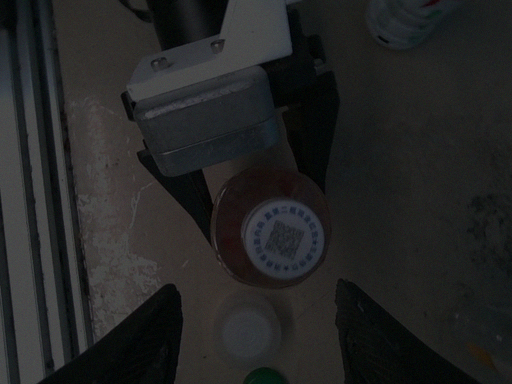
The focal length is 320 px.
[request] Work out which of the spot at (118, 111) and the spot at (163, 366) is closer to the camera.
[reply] The spot at (163, 366)
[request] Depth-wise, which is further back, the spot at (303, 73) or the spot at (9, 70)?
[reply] The spot at (9, 70)
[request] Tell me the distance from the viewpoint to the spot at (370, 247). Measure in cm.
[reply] Around 31 cm
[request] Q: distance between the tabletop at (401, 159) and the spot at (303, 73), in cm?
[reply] Around 23 cm
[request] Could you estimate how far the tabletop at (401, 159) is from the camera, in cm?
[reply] Around 32 cm
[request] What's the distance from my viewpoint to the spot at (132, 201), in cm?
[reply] Around 30 cm
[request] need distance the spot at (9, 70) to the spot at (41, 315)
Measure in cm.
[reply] Around 23 cm
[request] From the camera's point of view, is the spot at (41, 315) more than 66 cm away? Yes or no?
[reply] No
